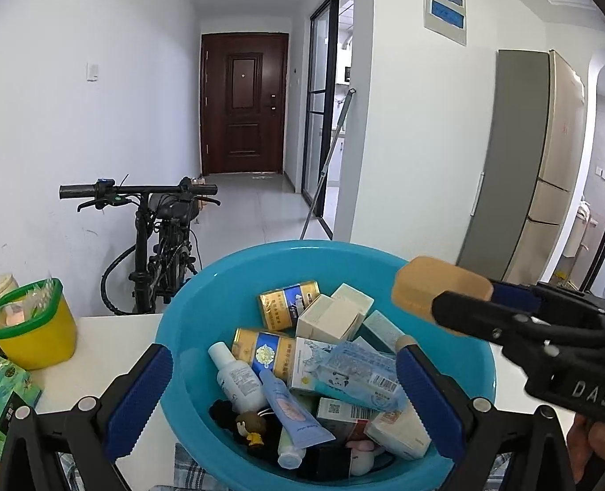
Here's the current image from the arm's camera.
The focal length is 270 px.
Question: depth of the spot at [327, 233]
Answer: around 2.36 meters

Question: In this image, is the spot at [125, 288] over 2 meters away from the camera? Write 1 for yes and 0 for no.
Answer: 0

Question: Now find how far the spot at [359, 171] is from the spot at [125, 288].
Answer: around 1.42 meters

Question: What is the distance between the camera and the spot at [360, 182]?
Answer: around 1.45 meters

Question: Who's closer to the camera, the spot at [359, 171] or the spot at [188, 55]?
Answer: the spot at [359, 171]

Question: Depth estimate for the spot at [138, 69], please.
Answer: around 1.14 meters

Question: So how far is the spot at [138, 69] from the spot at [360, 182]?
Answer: around 1.49 meters

